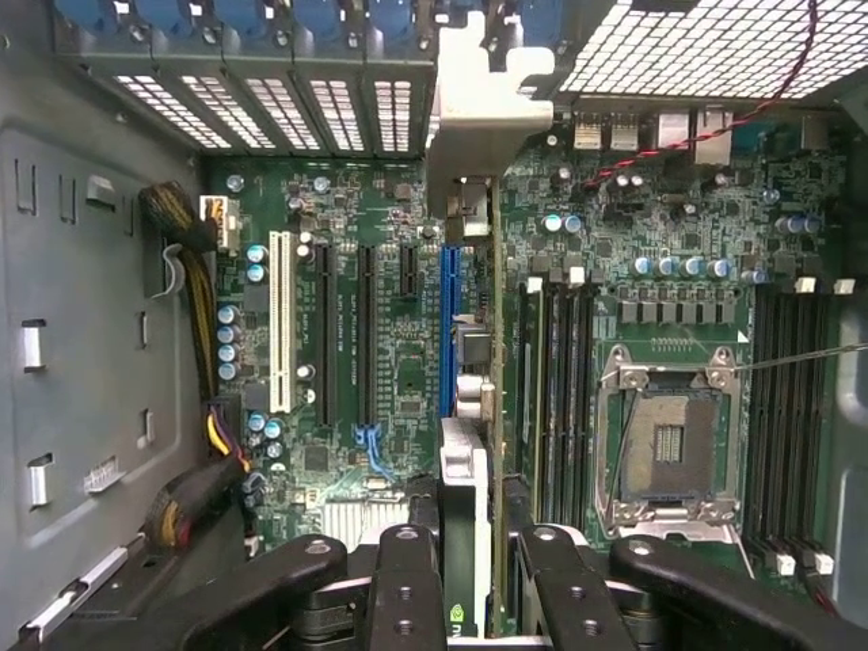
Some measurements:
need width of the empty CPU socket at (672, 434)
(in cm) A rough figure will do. 7 centimeters
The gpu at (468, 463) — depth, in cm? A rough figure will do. 13 centimeters
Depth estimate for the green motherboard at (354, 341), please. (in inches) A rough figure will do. 11 inches
